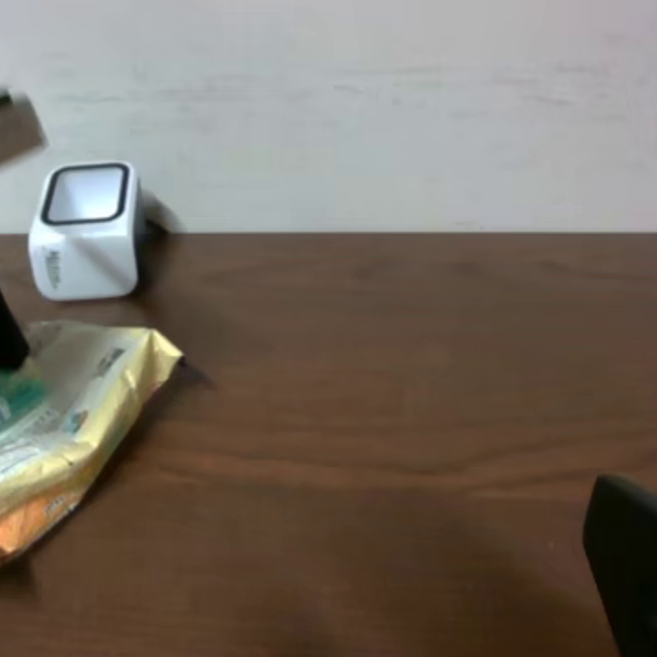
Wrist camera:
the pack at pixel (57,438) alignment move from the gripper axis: Left by 11.1 centimeters, down by 10.9 centimeters.
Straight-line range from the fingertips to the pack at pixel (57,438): 23.9 centimeters.
